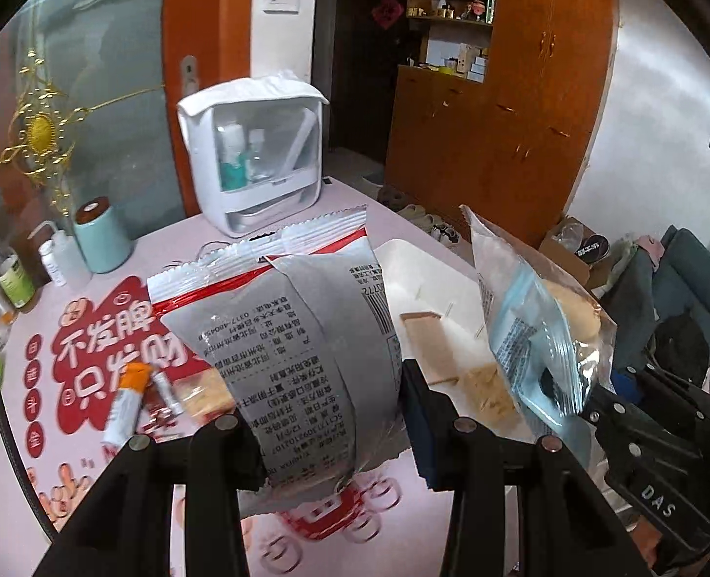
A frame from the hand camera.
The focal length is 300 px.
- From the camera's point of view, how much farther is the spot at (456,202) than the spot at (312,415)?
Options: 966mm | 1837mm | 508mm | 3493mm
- 1837mm
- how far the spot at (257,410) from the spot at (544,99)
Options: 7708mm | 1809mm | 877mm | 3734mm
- 1809mm
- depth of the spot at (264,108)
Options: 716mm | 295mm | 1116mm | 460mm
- 460mm
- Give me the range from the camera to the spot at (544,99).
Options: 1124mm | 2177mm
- 1124mm
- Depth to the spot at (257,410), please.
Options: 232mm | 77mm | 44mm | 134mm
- 77mm
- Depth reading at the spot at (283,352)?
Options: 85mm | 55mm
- 85mm
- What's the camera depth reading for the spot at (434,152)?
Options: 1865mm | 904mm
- 1865mm
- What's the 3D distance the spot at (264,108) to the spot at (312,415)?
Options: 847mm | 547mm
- 547mm
